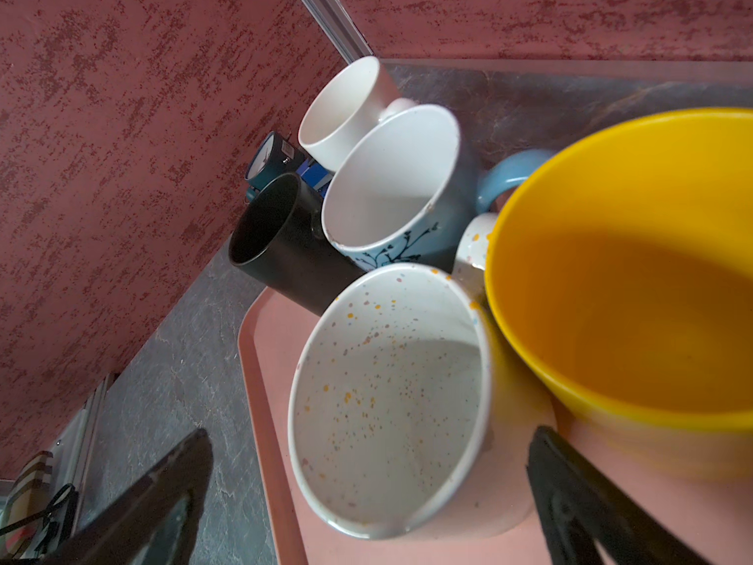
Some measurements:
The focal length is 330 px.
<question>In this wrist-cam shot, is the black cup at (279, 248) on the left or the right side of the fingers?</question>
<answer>left</answer>
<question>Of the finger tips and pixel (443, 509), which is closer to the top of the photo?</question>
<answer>the finger tips</answer>
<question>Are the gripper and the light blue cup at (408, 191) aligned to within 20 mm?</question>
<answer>no</answer>
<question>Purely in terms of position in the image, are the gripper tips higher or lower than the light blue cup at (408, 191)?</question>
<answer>lower</answer>
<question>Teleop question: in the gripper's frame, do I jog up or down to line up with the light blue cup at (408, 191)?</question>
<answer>up</answer>
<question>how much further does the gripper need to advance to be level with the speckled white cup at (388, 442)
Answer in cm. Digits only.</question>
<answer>5.0</answer>
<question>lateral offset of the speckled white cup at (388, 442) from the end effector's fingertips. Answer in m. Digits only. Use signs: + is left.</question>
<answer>-0.014</answer>
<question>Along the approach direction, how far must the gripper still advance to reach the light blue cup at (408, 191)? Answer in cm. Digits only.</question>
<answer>14.4</answer>
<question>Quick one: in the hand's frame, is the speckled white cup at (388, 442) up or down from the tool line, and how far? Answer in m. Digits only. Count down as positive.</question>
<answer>0.066</answer>
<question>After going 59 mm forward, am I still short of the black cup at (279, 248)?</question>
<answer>yes</answer>
